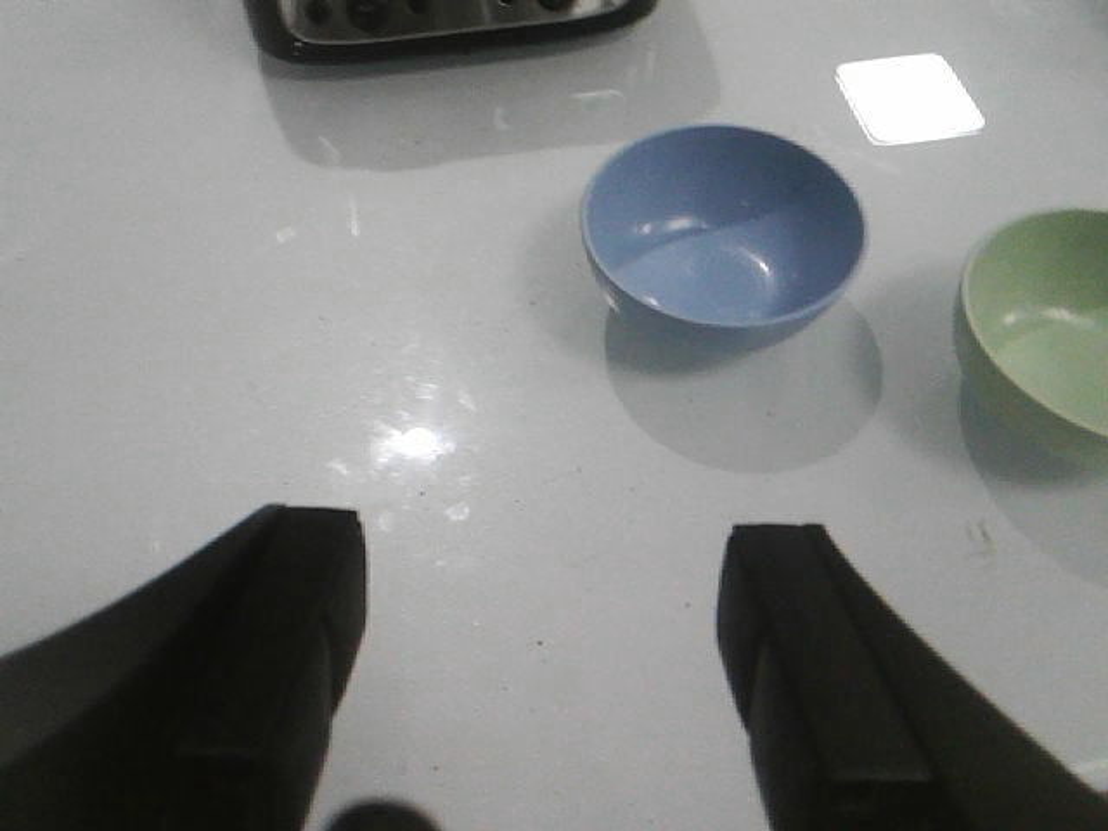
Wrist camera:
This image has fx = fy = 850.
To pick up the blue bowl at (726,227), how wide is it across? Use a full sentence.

Edge to edge, the blue bowl at (726,227) spans 13 centimetres.

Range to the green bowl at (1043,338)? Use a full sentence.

From the viewpoint of this photo, the green bowl at (1043,338) is 42 centimetres away.

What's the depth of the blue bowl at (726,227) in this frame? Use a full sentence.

From where the picture was taken, the blue bowl at (726,227) is about 46 centimetres away.

